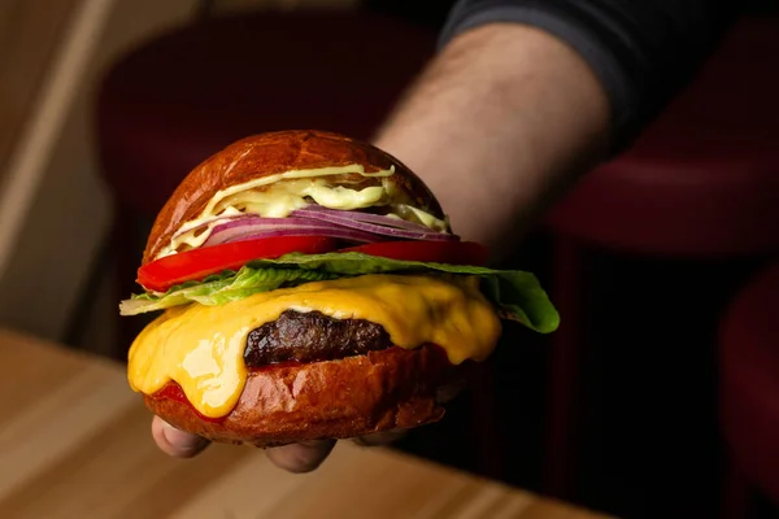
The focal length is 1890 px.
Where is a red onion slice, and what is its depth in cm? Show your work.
Position in the image: (283, 230)
Opposite edges: (213, 230), (382, 238)
Size in the image = sqrt((382 - 213)^2 + (238 - 230)^2) = 169 px
Real size ≈ 5.4 cm
Distance = focal length * real size / size in the image = 1890 * 5.4 / 169 = 60.4 cm
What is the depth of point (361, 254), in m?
0.596
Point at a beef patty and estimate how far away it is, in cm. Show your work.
Position in the image: (312, 339)
Opposite edges: (247, 344), (388, 334)
Size in the image = sqrt((388 - 247)^2 + (344 - 334)^2) = 141 px
Real size ≈ 4.5 cm
Distance = focal length * real size / size in the image = 1890 * 4.5 / 141 = 60.3 cm
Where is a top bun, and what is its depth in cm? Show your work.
Position in the image: (273, 164)
Opposite edges: (164, 205), (395, 158)
Size in the image = sqrt((395 - 164)^2 + (205 - 158)^2) = 236 px
Real size ≈ 7.8 cm
Distance = focal length * real size / size in the image = 1890 * 7.8 / 236 = 62.5 cm
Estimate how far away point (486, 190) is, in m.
0.783
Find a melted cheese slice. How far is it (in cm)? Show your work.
Position in the image: (366, 296)
Opposite edges: (130, 358), (486, 301)
Size in the image = sqrt((486 - 130)^2 + (358 - 301)^2) = 361 px
Real size ≈ 11.5 cm
Distance = focal length * real size / size in the image = 1890 * 11.5 / 361 = 60.2 cm
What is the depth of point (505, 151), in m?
0.795
